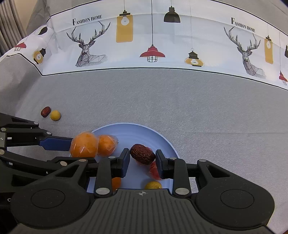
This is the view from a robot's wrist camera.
The estimated depth of the wrinkled dark-red date near (x=142, y=153) from the camera is 6 in.
The estimated depth of pixel (x=212, y=54) from the camera is 15 in.
The estimated depth of pixel (x=44, y=80) from the camera is 15 in.
The estimated depth of pixel (x=180, y=97) from the camera is 12 in.
The estimated depth of pixel (x=119, y=84) from the camera is 14 in.
